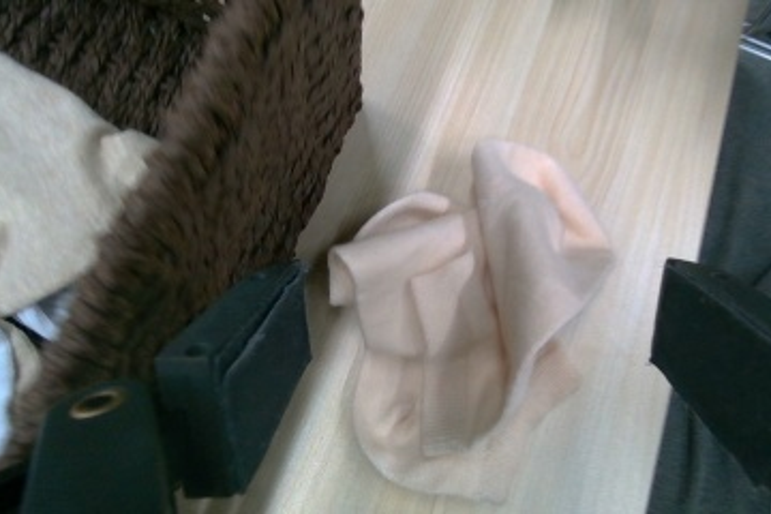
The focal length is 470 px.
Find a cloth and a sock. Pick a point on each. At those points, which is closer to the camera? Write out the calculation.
Cloth: at (50, 180), depth ≈ 15.4 cm
Sock: at (465, 330), depth ≈ 19.7 cm
Compare the depths: 15.4 < 19.7
Closer: cloth
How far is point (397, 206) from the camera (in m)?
0.20
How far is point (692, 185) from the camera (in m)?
0.23
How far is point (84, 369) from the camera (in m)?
0.07
